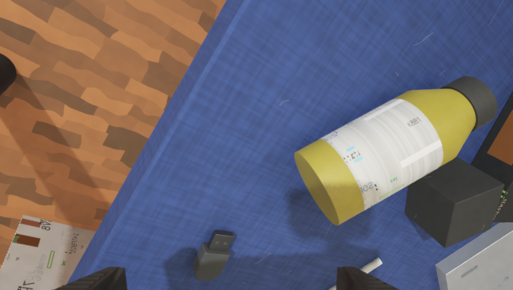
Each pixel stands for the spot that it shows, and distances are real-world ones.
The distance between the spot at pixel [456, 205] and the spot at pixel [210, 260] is 6.0 in.
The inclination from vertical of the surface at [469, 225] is 90 deg.
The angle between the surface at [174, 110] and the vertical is 0 deg.
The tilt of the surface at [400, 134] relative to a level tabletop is 51 deg.
